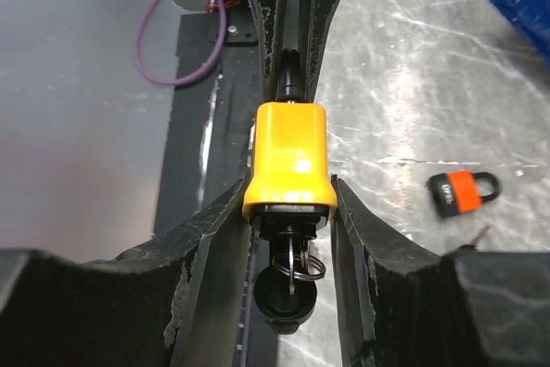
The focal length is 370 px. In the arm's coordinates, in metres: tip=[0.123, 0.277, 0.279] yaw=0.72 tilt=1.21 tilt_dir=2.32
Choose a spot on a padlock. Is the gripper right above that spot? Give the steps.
Padlock: at (456, 195)
Where the gripper would land: (290, 187)
Error right in the image ≈ 0.138 m
Error up in the image ≈ 0.040 m (as if seen from straight overhead; perspective puts the point's pixel below the landing spot)
Image right, in the arm's axes = (cos(yaw), sin(yaw)) = (cos(0.72), sin(0.72)) = (0.752, 0.659)
Image up, in the arm's axes = (-sin(yaw), cos(yaw)) = (-0.659, 0.752)
Move = error right × image right + error up × image up = 0.138 × (0.752, 0.659) + 0.040 × (-0.659, 0.752) = (0.077, 0.121) m
Target = tip + move = (0.123, 0.277) + (0.077, 0.121) = (0.200, 0.398) m
Length of the move = √(0.077² + 0.121²) = 0.143 m
Lined up (within 0.02 m)? 0.143 ≥ 0.02, so no
